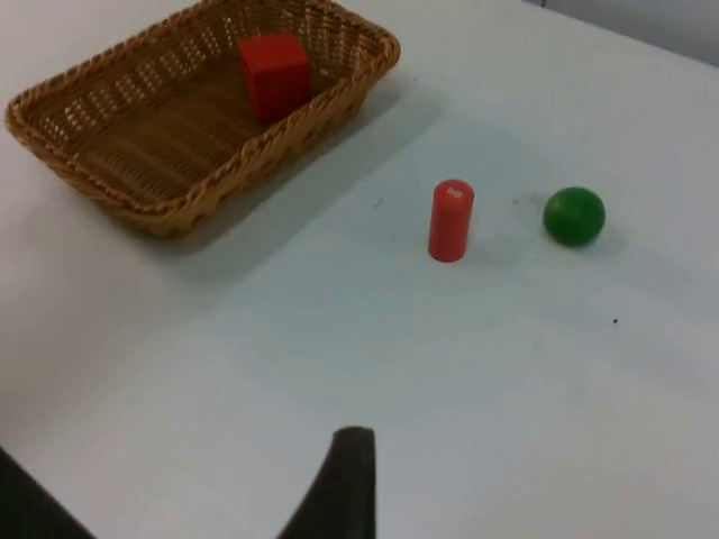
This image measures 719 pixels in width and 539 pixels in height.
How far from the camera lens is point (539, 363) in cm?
46.0

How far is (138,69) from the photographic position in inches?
23.79

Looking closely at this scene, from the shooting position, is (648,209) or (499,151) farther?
(499,151)

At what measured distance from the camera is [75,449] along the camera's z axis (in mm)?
421

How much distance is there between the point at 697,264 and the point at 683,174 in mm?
103

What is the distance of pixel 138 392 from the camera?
44.7cm

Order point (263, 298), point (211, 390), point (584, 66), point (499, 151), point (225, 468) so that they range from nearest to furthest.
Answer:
1. point (225, 468)
2. point (211, 390)
3. point (263, 298)
4. point (499, 151)
5. point (584, 66)

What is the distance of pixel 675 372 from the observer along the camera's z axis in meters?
0.46

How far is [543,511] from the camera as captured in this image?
395 millimetres

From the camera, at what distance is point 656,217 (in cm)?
54.9

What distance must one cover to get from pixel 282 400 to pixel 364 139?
0.27 meters

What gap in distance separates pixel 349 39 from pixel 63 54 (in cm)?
29.7

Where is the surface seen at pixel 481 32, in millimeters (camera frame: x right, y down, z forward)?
(130, -270, 726)

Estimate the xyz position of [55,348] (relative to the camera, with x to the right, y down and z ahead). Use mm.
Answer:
(-206, 41, 470)

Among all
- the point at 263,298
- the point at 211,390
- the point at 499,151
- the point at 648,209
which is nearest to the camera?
the point at 211,390

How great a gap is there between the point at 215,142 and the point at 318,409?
27.5 centimetres

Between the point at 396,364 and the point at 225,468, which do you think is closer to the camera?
the point at 225,468

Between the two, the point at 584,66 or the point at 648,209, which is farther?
the point at 584,66

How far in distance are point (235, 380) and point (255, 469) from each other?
0.07 m

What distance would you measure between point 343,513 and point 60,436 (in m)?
0.39

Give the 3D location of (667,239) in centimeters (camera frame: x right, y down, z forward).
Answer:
(23.9, -3.8, 53.3)

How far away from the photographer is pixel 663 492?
1.319ft

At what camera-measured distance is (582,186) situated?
0.57 metres
